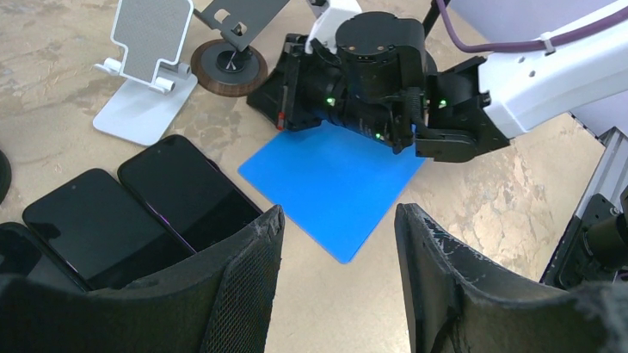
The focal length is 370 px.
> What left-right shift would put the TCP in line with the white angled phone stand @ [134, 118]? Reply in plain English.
About 24.0cm left.
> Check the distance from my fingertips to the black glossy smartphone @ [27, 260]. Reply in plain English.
I'd put it at 31.3cm.
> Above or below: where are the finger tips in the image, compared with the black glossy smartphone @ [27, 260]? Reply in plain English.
The finger tips appear above the black glossy smartphone @ [27, 260] in the image.
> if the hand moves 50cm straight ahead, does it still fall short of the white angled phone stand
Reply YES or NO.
NO
